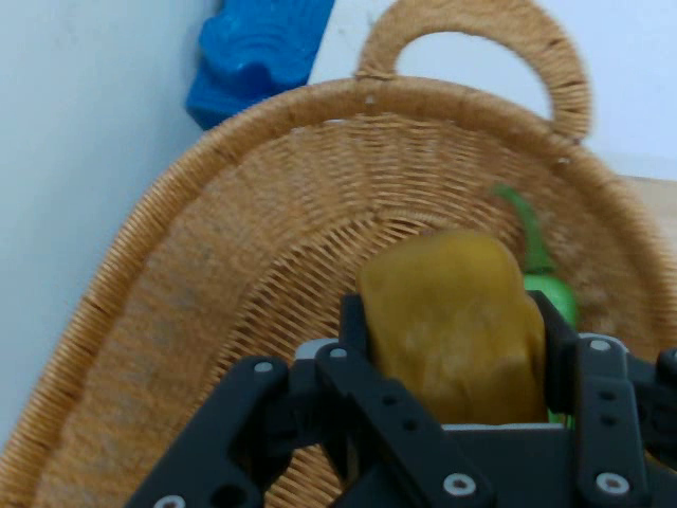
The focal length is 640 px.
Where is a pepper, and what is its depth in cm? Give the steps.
Position in the image: (457, 330)
Edge pixels: (372, 347), (541, 318)
Size in the image = √((541 - 372)² + (347 - 318)²) = 171 px
True size ≈ 4.4 cm
Distance = focal length · true size / size in the image = 640 · 4.4 / 171 = 16.5 cm
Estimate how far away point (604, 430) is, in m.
0.107
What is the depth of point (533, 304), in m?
0.169
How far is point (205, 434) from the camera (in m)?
0.116
